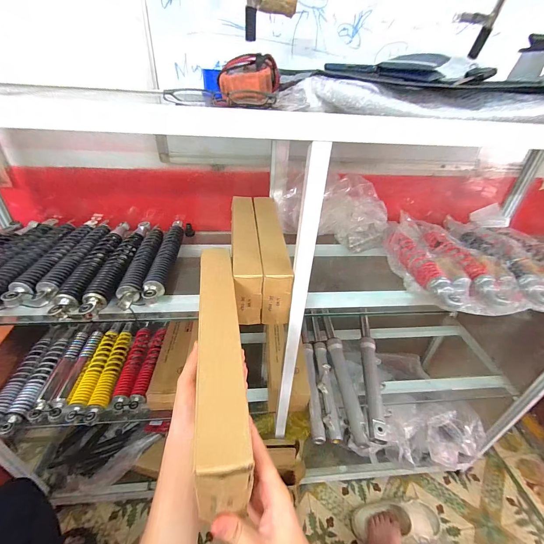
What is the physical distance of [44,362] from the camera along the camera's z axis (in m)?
0.800

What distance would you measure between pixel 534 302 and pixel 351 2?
2.564 ft

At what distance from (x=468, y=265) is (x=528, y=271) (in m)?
0.129

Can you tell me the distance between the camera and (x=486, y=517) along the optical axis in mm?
967

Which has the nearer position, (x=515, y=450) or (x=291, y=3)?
(x=291, y=3)

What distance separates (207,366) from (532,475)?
1.464 m

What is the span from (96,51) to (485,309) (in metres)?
1.042

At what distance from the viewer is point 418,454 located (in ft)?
2.900

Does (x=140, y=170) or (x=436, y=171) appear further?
(x=436, y=171)

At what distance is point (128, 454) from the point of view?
3.005 ft

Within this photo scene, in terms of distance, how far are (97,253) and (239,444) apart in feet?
1.862

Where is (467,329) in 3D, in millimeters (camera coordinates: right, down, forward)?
(724, 213, 1035)

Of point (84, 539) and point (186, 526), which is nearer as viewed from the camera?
point (186, 526)

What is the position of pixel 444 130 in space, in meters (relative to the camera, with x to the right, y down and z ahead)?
(0.557, -0.457, 0.904)

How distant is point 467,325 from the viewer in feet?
3.401

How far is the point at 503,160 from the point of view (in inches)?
33.68

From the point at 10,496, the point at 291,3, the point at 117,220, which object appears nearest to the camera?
the point at 291,3

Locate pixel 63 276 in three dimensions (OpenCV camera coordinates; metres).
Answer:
(-0.420, 0.008, 0.563)

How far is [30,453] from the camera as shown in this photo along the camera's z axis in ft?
3.319

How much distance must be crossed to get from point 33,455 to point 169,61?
4.492 feet

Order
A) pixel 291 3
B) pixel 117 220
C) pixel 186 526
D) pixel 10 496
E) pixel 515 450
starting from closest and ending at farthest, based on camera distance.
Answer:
pixel 186 526 < pixel 291 3 < pixel 10 496 < pixel 117 220 < pixel 515 450

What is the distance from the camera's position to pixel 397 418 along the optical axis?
0.879 meters

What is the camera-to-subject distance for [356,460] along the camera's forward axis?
1.116m
